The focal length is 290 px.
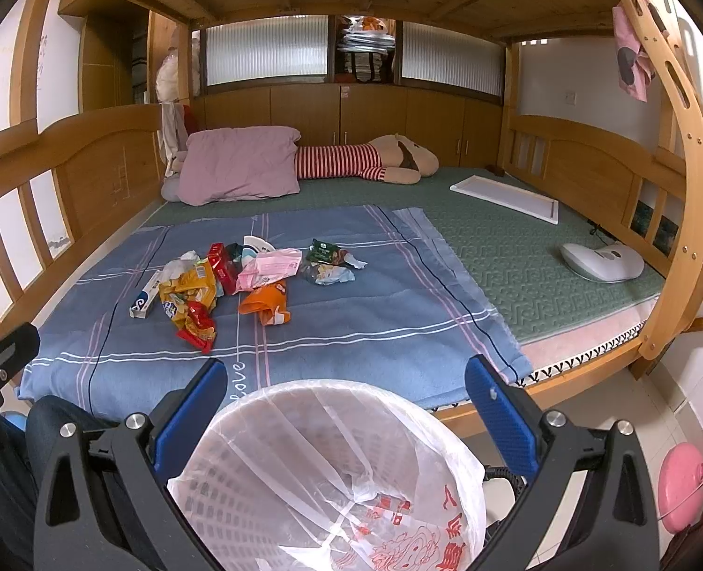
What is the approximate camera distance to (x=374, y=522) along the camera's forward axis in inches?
11.96

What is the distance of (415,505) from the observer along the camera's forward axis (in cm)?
25.8

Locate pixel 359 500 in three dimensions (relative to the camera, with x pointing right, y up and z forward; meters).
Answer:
(0.013, -0.319, 0.341)

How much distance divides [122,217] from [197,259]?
0.51 meters

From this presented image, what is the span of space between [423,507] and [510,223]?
3.022 feet

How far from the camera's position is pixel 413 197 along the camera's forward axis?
1.03m

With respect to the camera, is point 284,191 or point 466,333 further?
point 284,191

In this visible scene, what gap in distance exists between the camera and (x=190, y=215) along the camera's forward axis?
2.882 ft

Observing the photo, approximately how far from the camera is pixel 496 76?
4.344ft

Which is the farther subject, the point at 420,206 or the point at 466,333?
the point at 420,206

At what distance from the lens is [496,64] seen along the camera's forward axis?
127.6cm

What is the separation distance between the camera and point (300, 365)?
39.7cm

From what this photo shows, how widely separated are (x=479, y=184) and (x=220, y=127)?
140.1 cm

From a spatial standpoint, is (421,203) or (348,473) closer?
(348,473)

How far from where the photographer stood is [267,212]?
88.1 cm

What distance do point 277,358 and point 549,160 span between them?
1597mm

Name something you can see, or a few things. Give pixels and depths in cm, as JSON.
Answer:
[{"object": "white plastic-lined wastebasket", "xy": [332, 484], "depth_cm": 34.0}]

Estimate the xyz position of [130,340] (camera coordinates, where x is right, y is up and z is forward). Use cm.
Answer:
(-39.5, -10.2, 39.9)
